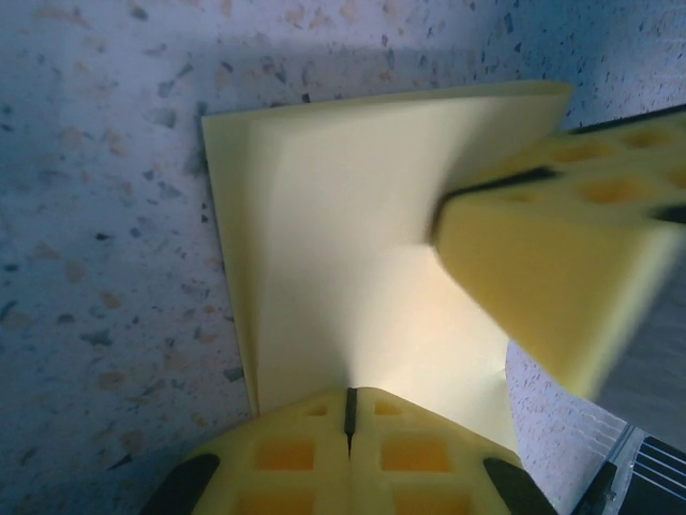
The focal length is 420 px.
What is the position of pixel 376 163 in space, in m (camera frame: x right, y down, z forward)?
(0.006, -0.016, 0.073)

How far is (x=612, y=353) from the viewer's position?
66mm

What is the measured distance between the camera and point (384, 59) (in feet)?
0.242

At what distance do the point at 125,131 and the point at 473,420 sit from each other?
137 mm

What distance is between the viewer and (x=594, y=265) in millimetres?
63

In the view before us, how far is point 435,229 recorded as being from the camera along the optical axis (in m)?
0.089

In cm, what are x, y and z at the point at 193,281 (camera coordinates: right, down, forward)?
(-2.2, 0.4, 6.1)

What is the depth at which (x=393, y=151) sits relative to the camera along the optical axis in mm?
74

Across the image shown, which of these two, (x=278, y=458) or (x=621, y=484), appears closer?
(x=278, y=458)

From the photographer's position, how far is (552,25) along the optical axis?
111 mm

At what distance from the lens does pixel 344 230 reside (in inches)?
2.92

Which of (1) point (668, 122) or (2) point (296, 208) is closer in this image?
(2) point (296, 208)

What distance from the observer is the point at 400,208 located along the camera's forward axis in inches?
3.17

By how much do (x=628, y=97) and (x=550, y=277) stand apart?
148 mm

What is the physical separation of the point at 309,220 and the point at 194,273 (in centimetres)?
2.0

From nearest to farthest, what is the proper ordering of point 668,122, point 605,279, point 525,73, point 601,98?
1. point 605,279
2. point 668,122
3. point 525,73
4. point 601,98

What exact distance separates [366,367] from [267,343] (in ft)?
0.093

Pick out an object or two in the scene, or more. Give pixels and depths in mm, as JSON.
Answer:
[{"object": "yellow paper", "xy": [344, 247], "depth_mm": 76}]
